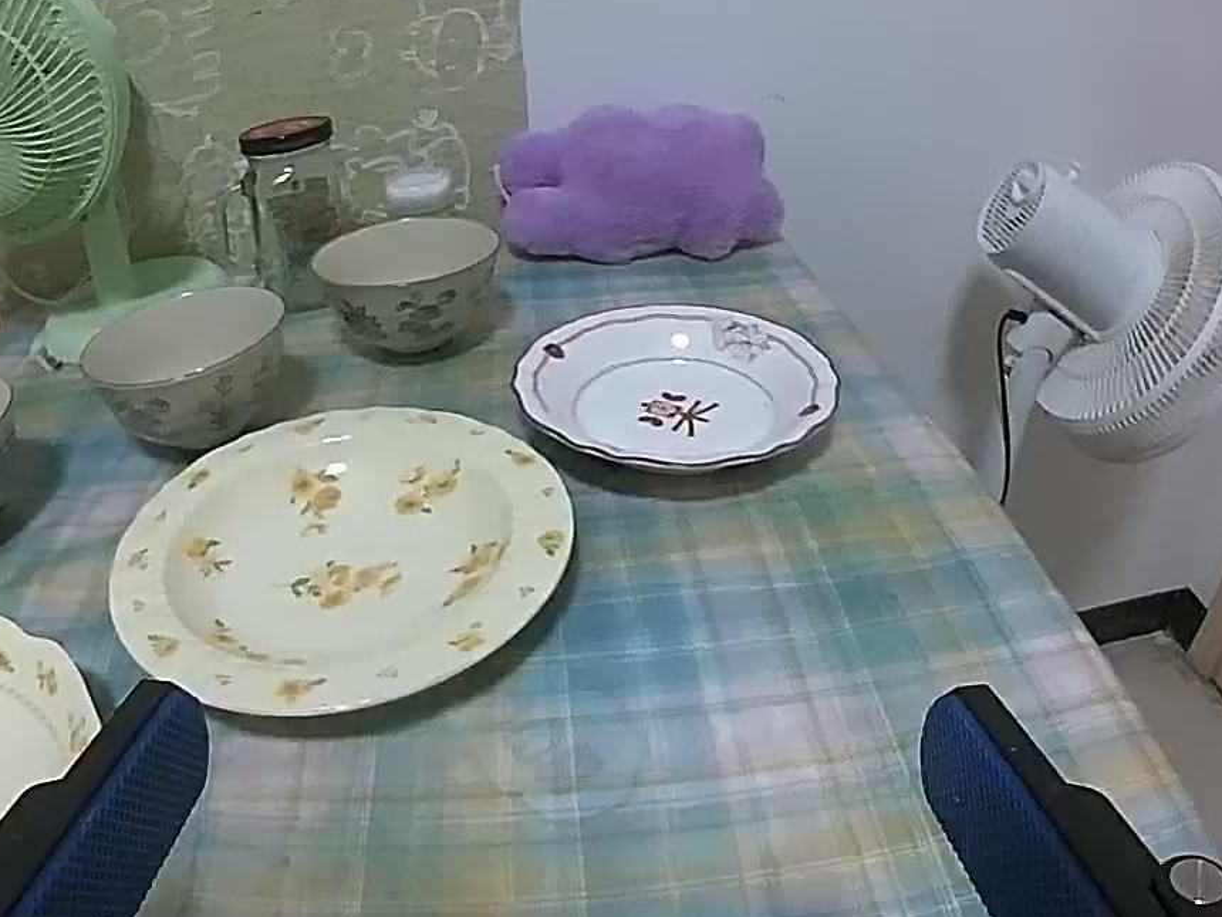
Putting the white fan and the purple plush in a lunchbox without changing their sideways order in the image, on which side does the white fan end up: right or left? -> right
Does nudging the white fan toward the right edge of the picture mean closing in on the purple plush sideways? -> no
